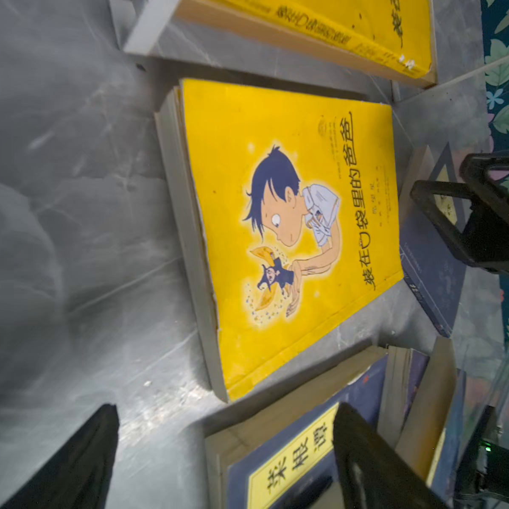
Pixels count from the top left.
### Which sideways nudge to the cartoon boy at x=285, y=209 is the risky one with the yellow book at x=381, y=30 nearby, right or left from the camera's view?
right

### If a push sent the cartoon boy at x=285, y=209 sliding toward the yellow book at x=381, y=30, which direction would it head from the camera's viewpoint, left or right?
right

